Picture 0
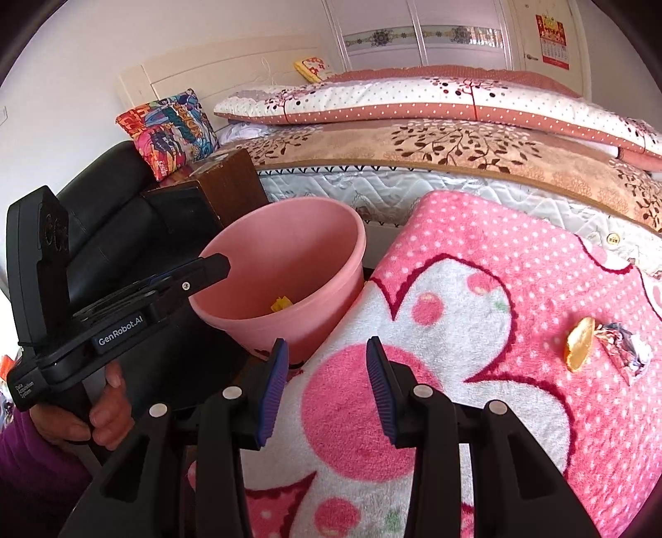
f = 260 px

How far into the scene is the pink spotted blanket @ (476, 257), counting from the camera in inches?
9.3 inches

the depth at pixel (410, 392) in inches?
3.0 inches

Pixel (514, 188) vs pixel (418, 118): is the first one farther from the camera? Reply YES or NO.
NO

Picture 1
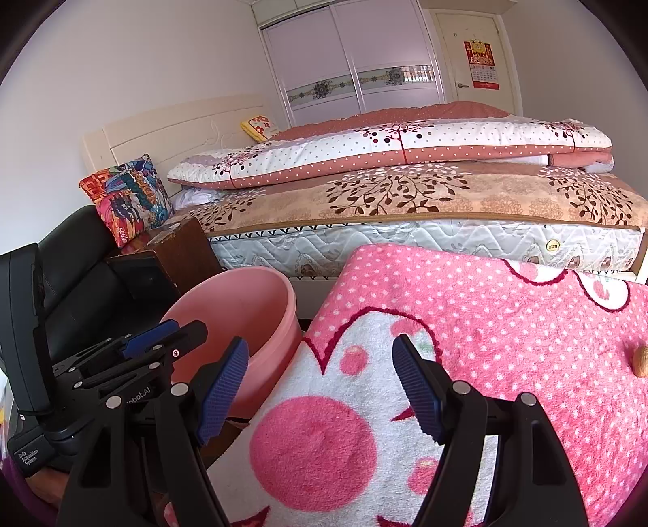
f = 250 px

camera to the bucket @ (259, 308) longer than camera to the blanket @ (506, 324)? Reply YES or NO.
YES

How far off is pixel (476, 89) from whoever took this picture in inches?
78.3 inches

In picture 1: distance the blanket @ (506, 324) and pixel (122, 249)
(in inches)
43.3 inches

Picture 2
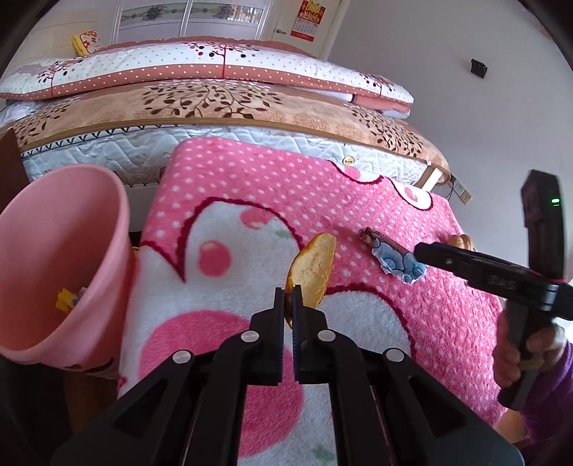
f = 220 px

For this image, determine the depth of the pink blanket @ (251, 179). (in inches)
9.9 inches

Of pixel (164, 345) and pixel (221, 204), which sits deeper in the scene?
pixel (221, 204)

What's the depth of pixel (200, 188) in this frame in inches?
8.4 inches

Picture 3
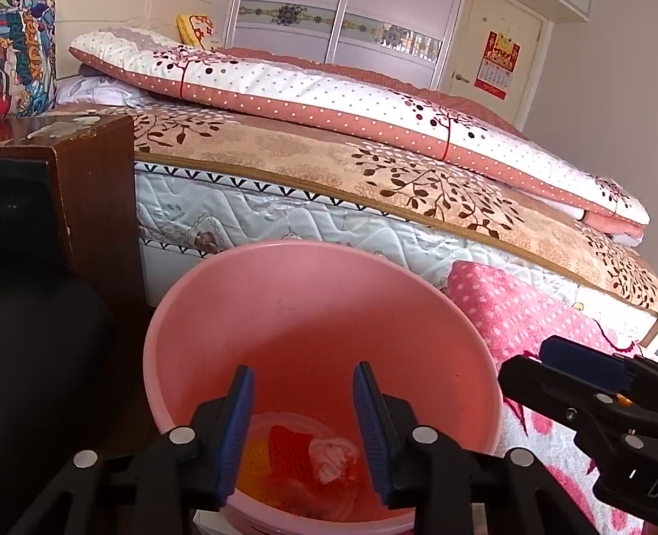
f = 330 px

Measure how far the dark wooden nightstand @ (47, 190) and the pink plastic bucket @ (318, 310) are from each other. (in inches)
14.3 inches

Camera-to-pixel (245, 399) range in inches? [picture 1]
9.8 inches

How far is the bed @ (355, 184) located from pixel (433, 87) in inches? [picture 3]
96.0 inches

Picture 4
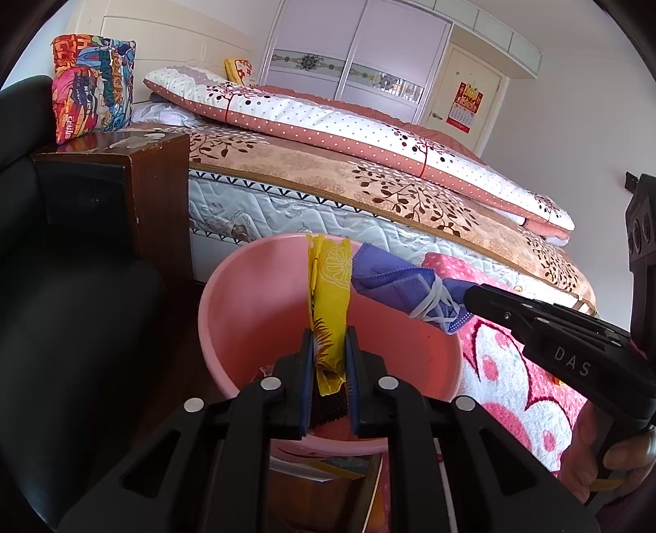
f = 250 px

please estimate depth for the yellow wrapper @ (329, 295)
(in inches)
5.1 inches

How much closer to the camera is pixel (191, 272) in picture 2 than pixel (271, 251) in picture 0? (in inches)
9.4 inches

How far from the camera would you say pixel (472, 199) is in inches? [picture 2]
47.6 inches

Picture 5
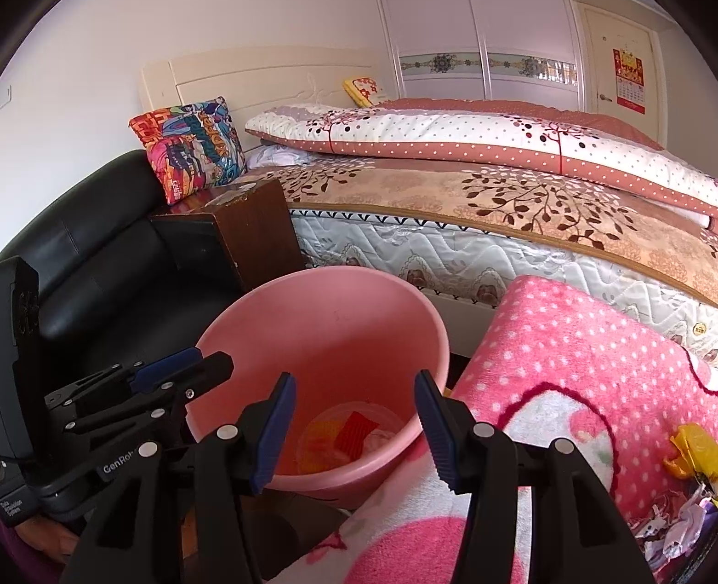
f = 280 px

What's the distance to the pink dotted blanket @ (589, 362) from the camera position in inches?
6.9 inches

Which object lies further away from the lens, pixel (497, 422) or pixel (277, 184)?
pixel (277, 184)

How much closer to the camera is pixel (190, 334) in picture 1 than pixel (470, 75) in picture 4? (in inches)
80.0 inches

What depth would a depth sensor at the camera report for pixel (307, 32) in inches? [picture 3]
85.0 inches

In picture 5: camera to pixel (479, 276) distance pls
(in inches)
20.0 inches

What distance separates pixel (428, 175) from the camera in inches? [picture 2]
32.1 inches

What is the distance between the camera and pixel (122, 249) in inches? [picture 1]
28.5 inches

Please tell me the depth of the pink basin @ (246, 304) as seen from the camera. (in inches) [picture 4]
9.5 inches

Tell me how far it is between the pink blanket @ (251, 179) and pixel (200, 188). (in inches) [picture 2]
2.5 inches

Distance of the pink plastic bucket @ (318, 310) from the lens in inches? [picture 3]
11.8 inches

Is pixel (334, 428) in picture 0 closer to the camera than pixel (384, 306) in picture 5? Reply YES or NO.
YES

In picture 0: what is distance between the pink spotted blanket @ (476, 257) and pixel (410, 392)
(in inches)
8.5 inches

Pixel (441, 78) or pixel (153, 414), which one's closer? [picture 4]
pixel (153, 414)

